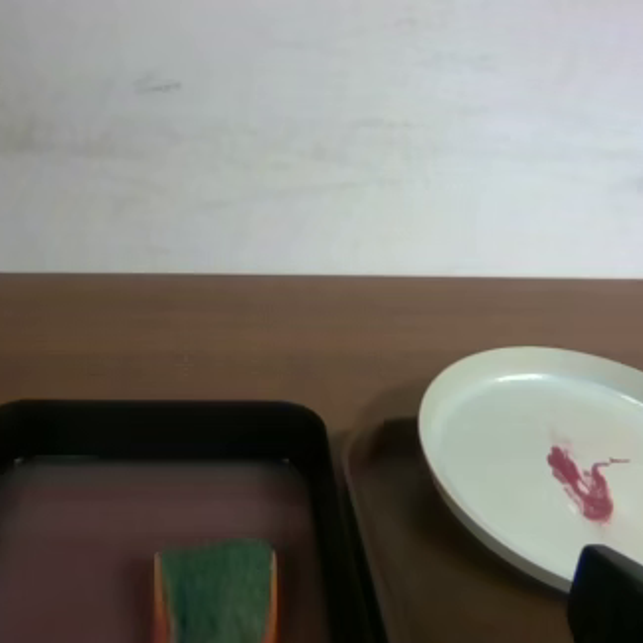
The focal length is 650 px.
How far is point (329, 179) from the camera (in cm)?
58.9
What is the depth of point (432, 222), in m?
0.615
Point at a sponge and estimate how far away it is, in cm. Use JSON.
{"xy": [214, 580], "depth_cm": 26.8}
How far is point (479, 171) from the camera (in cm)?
59.4
